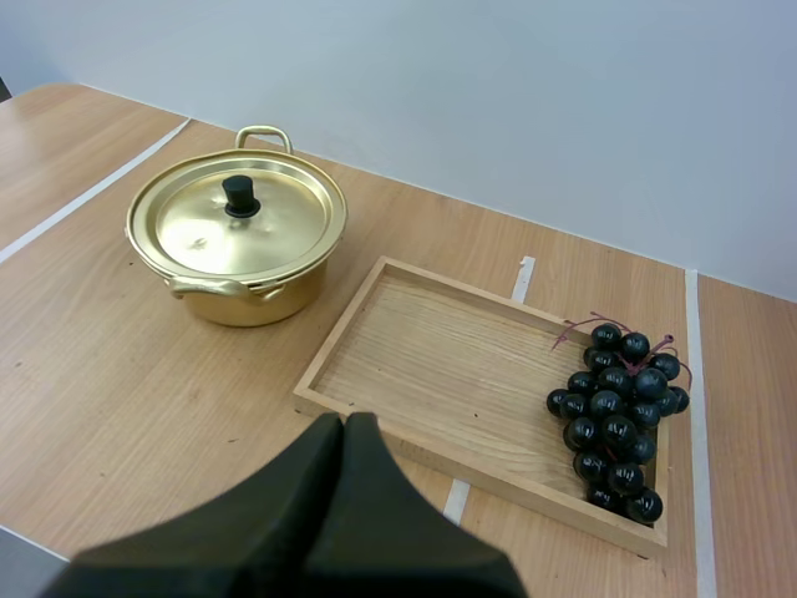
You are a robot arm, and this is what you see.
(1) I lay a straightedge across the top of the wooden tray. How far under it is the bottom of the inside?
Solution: around 16 mm
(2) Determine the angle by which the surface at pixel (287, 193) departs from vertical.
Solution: around 75 deg
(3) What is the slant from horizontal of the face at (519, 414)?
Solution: around 0 deg
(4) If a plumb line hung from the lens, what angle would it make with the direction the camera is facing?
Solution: around 42 deg
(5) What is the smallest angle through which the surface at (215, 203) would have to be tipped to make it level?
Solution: around 9 deg
